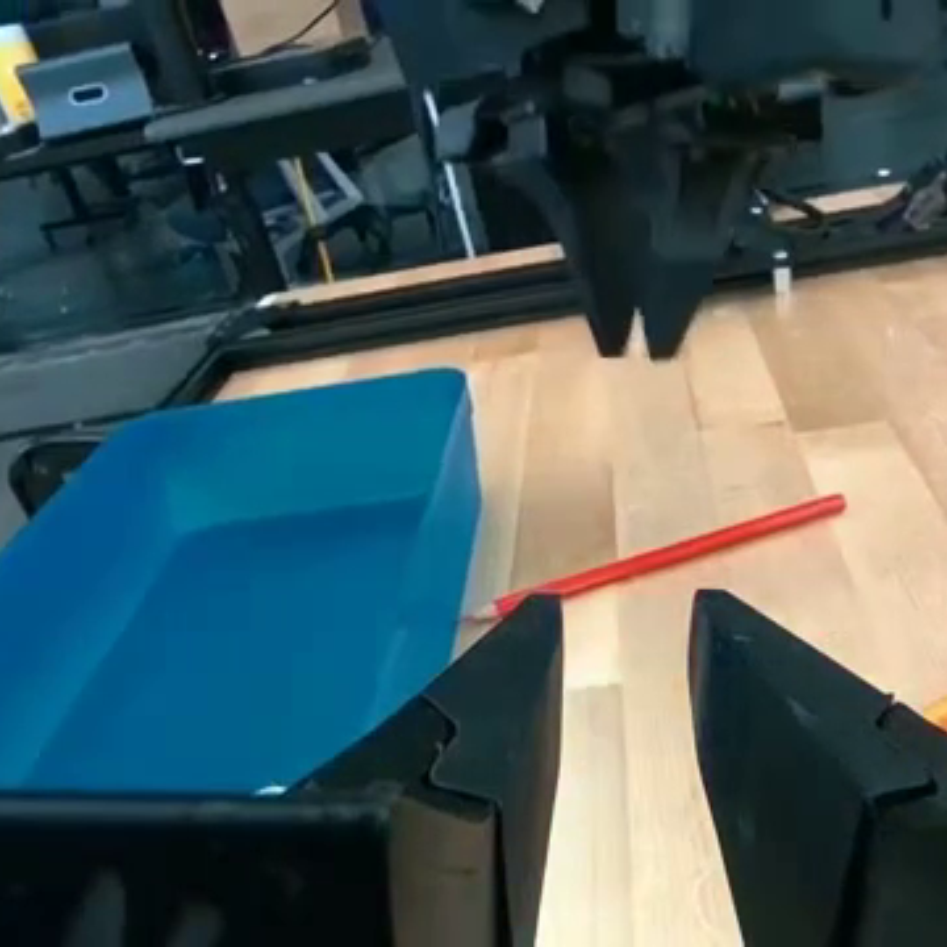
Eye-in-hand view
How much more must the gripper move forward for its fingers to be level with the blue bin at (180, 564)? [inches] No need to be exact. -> 12 in along the approach axis.
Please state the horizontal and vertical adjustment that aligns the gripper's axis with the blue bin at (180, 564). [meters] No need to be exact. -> It's 0.20 m left and 0.13 m down.
